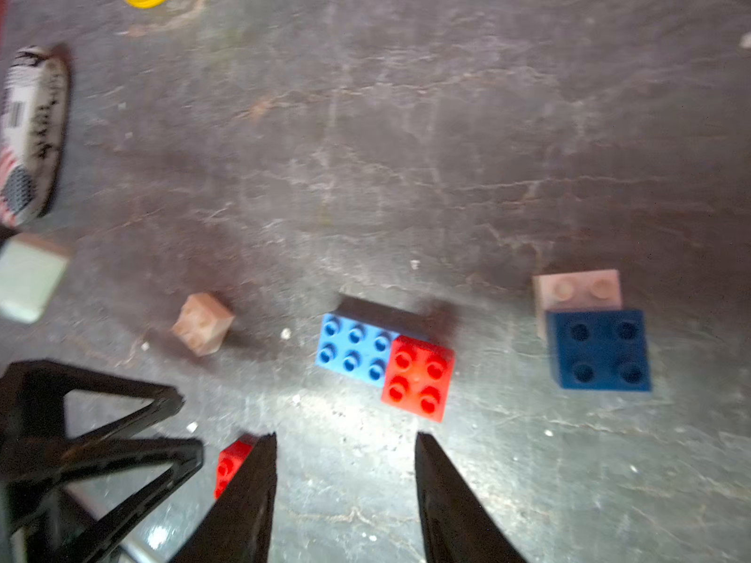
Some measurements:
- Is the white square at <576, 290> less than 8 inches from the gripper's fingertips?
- Yes.
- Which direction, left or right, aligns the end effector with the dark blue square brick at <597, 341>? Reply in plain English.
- Relative to the end effector, the dark blue square brick at <597, 341> falls on the right.
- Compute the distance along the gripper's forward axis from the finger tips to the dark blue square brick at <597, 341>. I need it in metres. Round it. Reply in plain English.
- Counting only the direction the gripper points, the dark blue square brick at <597, 341> is ahead of the jaw tips by 0.05 metres.
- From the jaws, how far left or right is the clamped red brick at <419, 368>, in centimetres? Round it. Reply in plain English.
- The side offset from the fingertips to the clamped red brick at <419, 368> works out to 4 centimetres right.
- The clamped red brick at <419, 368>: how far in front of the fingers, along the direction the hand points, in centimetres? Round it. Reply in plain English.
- Moving straight along its axis, the tool tip reaches the level of the clamped red brick at <419, 368> after 6 centimetres.
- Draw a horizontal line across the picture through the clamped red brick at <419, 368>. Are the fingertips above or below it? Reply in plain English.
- The fingertips appear below the clamped red brick at <419, 368> in the picture.
